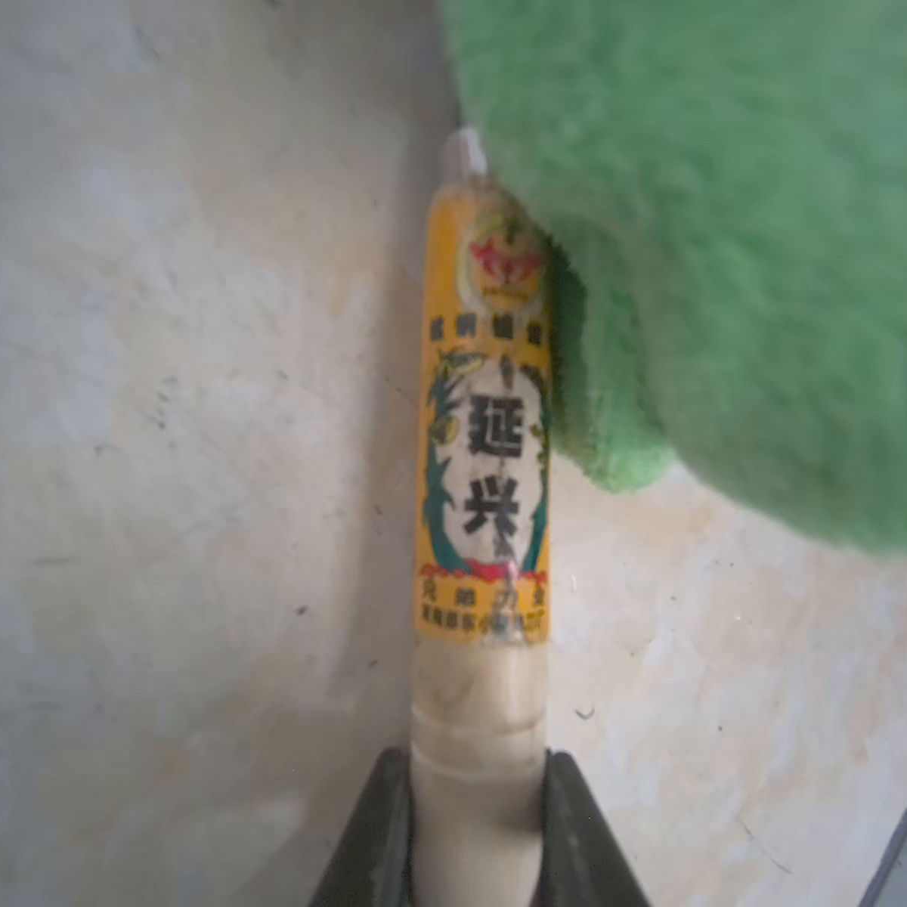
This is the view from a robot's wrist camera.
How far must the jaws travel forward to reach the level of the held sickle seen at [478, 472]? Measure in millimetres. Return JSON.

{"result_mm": 5}

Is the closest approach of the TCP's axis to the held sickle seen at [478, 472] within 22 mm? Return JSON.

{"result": false}

